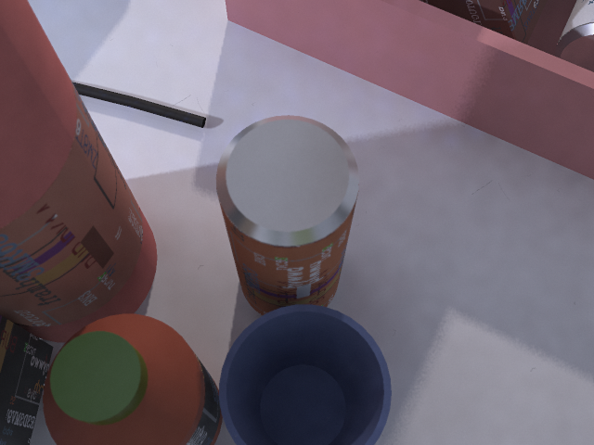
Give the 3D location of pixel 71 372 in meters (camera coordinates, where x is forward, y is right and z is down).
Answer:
(0.239, -0.075, 0.050)

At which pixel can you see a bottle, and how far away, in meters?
(130, 387), 0.237 meters

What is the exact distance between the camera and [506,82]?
36.9 centimetres

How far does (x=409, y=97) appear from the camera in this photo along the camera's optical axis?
42.4 centimetres

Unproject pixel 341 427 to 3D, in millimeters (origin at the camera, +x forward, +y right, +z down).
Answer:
(355, 22, 102)

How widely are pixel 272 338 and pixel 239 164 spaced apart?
94 millimetres

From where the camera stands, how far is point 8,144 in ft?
0.670

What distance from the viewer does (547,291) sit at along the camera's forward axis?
1.261 ft

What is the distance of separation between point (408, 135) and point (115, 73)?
179mm

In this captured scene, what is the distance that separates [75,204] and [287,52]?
0.710ft

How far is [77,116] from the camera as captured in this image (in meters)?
0.246

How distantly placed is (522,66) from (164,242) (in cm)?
20.8

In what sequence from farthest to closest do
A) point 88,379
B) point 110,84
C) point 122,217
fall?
point 110,84, point 122,217, point 88,379

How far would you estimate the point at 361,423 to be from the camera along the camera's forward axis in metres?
0.316

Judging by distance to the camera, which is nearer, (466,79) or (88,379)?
(88,379)

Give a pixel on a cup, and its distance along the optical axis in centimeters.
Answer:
(304, 381), 36.3 centimeters

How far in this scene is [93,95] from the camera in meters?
0.420

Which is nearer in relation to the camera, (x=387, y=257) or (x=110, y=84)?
(x=387, y=257)

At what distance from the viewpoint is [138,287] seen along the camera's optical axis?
1.194 feet
